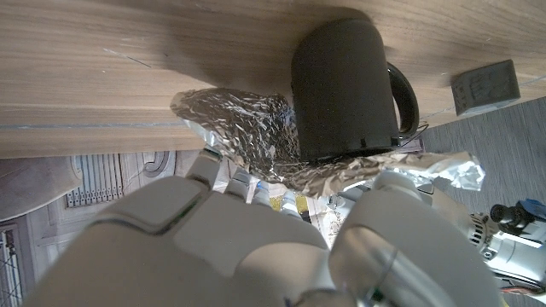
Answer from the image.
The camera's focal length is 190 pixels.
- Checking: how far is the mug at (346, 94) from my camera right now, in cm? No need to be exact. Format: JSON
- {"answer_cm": 13}
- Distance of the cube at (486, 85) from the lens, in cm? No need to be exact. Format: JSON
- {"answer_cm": 28}
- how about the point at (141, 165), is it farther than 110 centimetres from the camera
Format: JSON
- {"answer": false}
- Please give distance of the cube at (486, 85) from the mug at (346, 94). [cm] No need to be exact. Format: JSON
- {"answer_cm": 30}
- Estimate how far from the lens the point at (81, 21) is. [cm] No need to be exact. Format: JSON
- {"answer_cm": 14}
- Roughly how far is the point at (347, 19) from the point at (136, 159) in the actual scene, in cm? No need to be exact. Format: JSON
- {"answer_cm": 65}
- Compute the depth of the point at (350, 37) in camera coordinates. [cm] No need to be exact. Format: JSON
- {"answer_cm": 15}
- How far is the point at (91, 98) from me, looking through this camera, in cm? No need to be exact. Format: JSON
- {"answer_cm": 24}
